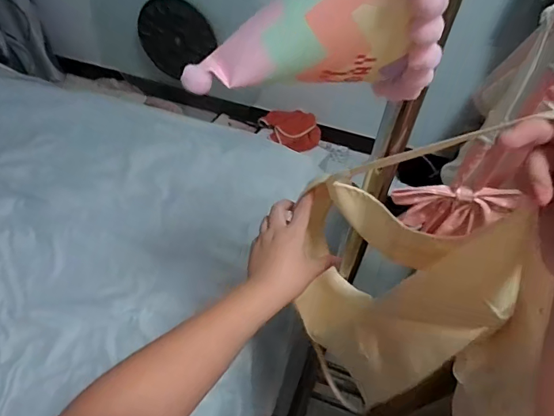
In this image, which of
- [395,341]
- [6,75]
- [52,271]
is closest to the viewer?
[395,341]

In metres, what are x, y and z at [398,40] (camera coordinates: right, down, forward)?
(0.083, -0.114, 0.296)

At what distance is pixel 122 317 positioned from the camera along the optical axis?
942 mm

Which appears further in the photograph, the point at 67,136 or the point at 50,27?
the point at 50,27

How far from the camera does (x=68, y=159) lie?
45.32 inches

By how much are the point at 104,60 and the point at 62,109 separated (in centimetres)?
65.2

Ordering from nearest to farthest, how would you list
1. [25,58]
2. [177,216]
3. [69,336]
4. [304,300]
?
1. [304,300]
2. [69,336]
3. [177,216]
4. [25,58]

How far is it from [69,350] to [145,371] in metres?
0.636

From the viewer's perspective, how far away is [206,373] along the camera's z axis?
38.7cm

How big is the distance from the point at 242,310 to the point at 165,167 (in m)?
0.810

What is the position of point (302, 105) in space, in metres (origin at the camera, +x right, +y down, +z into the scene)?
(0.097, -0.394, 1.683)

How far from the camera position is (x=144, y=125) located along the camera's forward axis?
1190 mm

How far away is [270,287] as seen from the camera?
0.441 meters

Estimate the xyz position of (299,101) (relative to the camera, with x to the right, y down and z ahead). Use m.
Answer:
(0.088, -0.410, 1.686)

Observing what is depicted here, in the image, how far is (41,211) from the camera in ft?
3.554

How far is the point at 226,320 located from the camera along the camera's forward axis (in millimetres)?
403

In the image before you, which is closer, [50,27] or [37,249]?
[37,249]

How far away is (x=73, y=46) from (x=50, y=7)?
0.517 feet

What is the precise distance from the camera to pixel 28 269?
1.007 m

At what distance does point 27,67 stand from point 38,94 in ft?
1.401

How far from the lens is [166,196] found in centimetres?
113.3

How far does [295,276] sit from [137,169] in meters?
0.801

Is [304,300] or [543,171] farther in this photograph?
[304,300]
